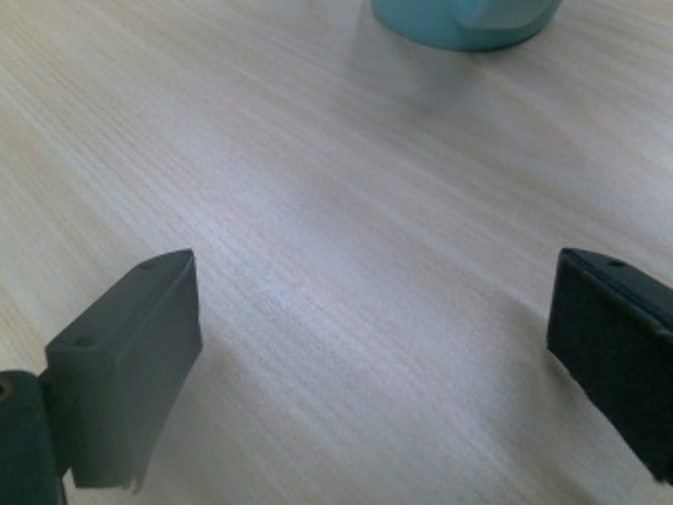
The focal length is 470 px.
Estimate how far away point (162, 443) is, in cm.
10.0
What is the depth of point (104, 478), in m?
0.065
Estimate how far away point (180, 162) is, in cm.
13.8
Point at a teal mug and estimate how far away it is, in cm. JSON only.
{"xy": [456, 18], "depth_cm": 14.0}
